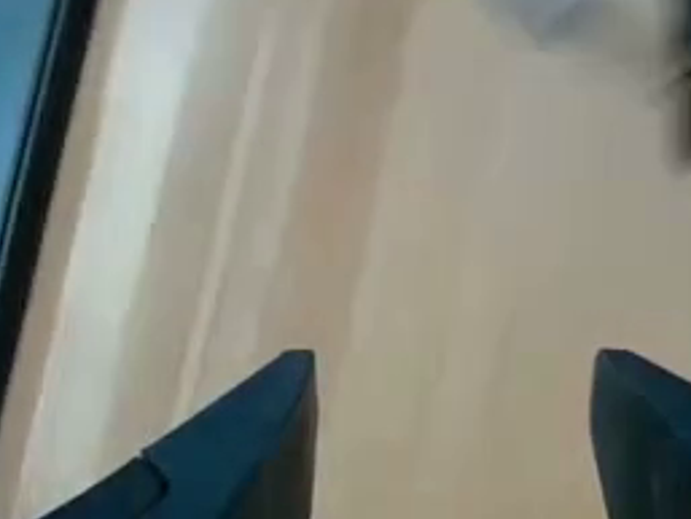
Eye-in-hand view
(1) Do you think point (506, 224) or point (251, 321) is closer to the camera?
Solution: point (506, 224)
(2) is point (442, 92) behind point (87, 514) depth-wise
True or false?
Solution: true
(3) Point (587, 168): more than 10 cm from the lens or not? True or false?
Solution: true
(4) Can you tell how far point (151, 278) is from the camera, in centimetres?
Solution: 44.9 cm
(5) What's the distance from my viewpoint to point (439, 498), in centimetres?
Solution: 32.8 cm
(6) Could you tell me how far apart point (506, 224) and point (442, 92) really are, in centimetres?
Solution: 6.6 cm
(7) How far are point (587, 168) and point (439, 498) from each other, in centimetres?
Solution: 13.4 cm
